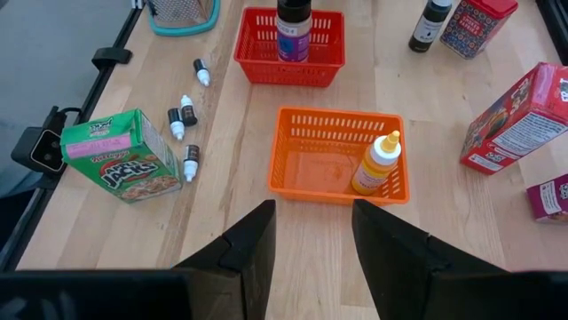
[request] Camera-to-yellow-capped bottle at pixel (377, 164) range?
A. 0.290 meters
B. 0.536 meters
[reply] A. 0.290 meters
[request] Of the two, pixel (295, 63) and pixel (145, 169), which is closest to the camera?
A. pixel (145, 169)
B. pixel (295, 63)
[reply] A. pixel (145, 169)
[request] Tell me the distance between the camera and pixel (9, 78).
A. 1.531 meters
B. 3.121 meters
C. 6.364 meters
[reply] A. 1.531 meters
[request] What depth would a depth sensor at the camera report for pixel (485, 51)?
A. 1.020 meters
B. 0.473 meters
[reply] B. 0.473 meters
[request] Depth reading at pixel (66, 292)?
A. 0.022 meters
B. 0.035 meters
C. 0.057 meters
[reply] B. 0.035 meters
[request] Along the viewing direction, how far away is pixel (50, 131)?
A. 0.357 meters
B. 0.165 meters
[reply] A. 0.357 meters
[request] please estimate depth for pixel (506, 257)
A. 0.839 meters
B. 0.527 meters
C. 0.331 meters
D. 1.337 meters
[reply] C. 0.331 meters
